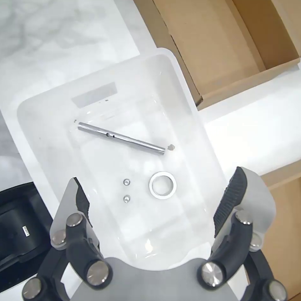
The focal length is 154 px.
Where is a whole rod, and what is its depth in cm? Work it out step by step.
Location: (120, 138)
Edge pixels: (78, 125), (165, 151)
Size in the image = √((165 - 78)² + (151 - 125)²) = 91 px
Real size ≈ 15.7 cm
Distance = focal length · real size / size in the image = 154 · 15.7 / 91 = 26.6 cm
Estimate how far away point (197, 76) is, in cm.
30.1
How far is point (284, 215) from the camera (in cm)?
32.3
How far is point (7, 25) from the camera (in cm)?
24.3
